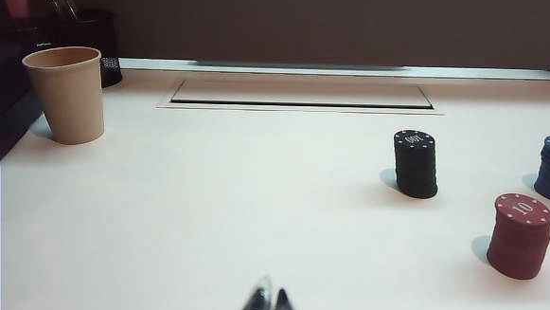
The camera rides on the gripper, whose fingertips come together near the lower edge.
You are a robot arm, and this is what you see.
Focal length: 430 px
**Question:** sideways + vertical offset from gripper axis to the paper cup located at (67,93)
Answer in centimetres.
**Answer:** Left by 25.3 centimetres; down by 10.6 centimetres.

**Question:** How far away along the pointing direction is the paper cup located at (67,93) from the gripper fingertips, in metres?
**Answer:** About 0.356 metres.

